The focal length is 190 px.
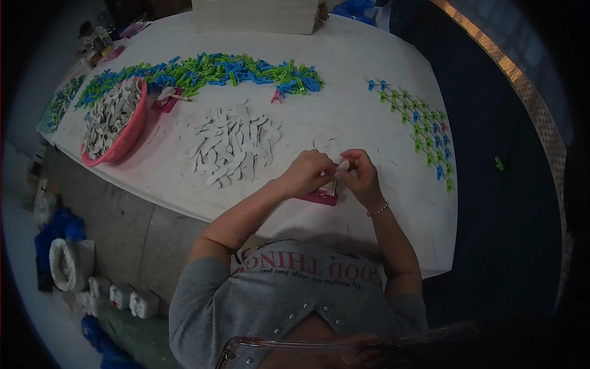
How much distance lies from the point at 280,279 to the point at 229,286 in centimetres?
7.2

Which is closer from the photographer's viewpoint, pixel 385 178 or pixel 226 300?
pixel 226 300

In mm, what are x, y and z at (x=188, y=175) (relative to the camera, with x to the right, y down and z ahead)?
(-266, -36, 439)

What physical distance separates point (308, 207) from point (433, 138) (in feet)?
1.690

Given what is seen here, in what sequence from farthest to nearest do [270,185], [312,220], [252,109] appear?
[252,109] → [312,220] → [270,185]

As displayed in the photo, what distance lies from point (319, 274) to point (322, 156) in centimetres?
22.5

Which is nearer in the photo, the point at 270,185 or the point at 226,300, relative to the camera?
the point at 226,300

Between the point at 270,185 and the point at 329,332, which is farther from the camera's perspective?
the point at 270,185

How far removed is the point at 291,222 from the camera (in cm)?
42.5

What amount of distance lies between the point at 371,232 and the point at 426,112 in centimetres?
50.8

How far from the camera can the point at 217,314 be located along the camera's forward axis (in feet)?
0.562

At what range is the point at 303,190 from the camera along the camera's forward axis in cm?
36.5

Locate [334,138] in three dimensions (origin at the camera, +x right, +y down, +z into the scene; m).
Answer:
(0.116, -0.137, 0.490)

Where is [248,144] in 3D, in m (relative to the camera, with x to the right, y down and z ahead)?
(-0.106, -0.113, 0.455)

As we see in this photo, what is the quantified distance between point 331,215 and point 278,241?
18.5 cm

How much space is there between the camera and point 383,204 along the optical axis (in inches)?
13.39

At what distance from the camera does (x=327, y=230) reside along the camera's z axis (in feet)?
1.406

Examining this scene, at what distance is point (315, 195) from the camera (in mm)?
413

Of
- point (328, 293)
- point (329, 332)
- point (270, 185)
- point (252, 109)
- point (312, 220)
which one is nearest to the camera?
point (329, 332)

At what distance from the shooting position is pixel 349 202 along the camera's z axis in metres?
0.452

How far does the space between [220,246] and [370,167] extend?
32.5 centimetres

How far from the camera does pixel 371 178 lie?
1.098ft

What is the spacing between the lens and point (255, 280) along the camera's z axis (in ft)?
0.760
